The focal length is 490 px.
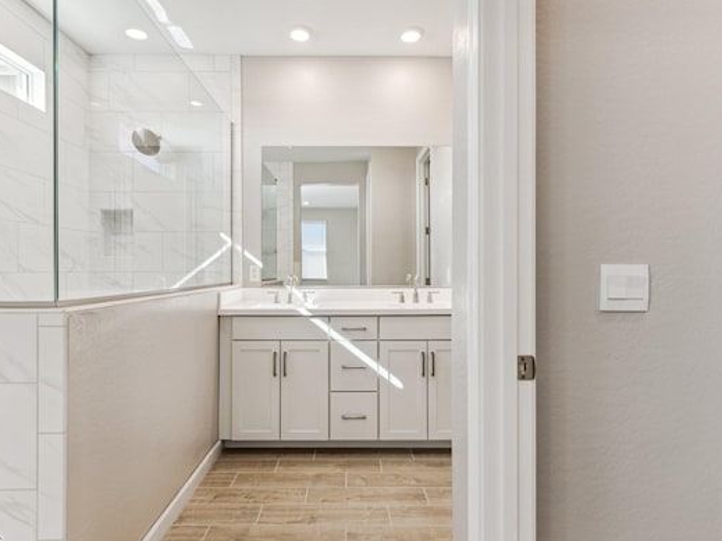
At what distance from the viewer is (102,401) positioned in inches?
58.4

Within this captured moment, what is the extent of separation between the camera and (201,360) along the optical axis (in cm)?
257

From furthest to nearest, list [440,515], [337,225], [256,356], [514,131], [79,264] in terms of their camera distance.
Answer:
1. [337,225]
2. [256,356]
3. [440,515]
4. [79,264]
5. [514,131]

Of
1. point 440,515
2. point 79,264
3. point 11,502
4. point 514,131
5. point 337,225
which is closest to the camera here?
point 514,131

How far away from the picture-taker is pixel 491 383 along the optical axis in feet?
3.17

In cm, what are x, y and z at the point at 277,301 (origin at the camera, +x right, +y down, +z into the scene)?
(-58, 21, 335)

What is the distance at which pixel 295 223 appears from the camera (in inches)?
135

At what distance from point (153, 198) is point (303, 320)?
112cm

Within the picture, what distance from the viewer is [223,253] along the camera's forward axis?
318 cm

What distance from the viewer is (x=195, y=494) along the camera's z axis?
2.38m

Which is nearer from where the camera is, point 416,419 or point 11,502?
point 11,502

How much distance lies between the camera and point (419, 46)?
3.26m

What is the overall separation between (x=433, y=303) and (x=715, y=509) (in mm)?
2306

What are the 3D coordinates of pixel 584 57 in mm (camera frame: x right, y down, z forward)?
(456, -434, 1013)

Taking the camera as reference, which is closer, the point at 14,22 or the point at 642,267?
the point at 642,267

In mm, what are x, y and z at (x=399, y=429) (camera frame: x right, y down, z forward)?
(229, 940, 2906)

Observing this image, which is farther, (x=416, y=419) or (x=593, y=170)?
(x=416, y=419)

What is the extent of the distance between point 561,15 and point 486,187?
392 mm

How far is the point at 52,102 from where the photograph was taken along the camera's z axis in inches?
56.1

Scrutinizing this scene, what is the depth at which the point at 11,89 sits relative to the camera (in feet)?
5.09

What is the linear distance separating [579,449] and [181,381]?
1794 millimetres

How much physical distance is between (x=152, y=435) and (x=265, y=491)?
2.52ft

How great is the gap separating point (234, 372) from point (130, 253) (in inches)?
48.0
